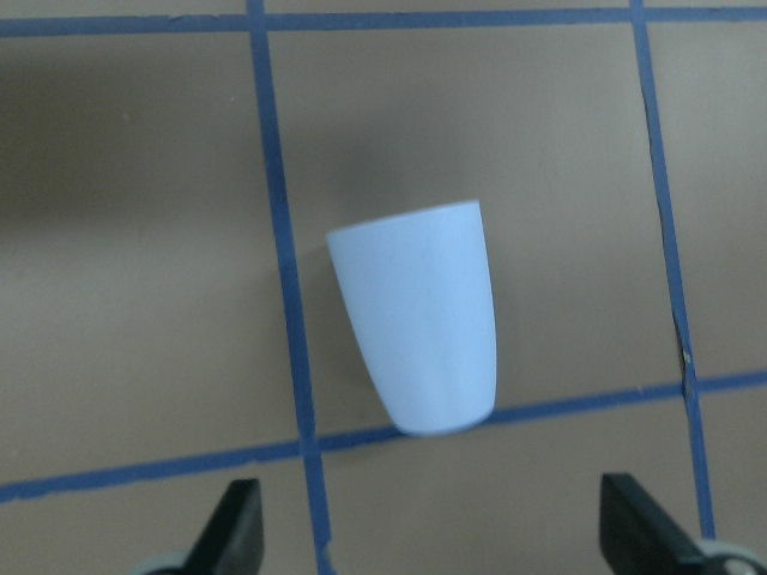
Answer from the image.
Quick check: width of the cup seen at [411, 270]? Use a full sentence.
The true width of the cup seen at [411, 270] is 6.8 cm.
From the image, estimate how long the cup seen at [411, 270] really is. Use a full sentence.
Based on the photo, the length of the cup seen at [411, 270] is estimated at 10.6 cm.
